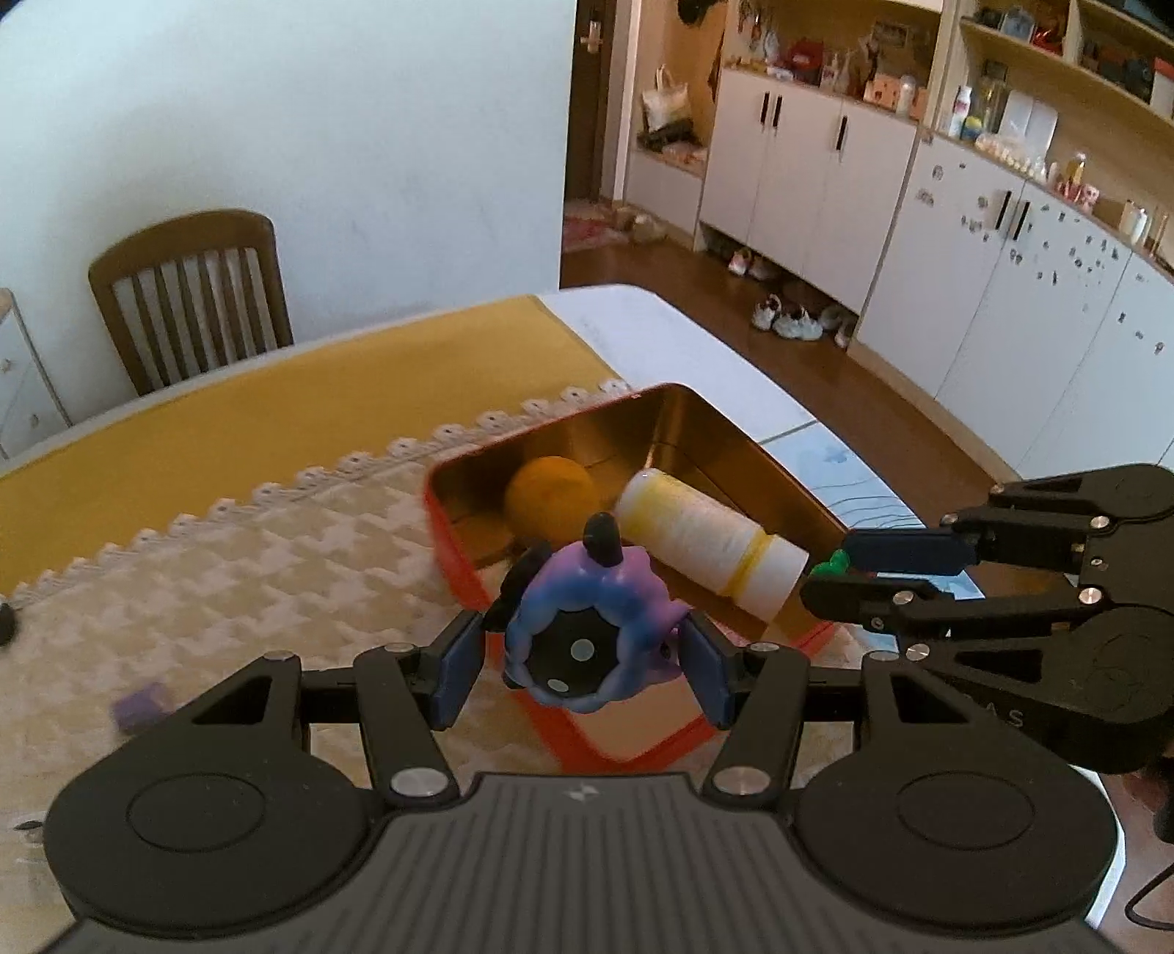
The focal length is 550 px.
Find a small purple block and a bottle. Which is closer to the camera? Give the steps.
Small purple block: at (144, 707), depth ~ 21.1 cm
Bottle: at (706, 541), depth ~ 28.0 cm
Depths: 21.1 < 28.0
Answer: small purple block
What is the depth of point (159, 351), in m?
0.862
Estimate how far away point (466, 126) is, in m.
0.946
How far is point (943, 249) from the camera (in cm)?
140.6
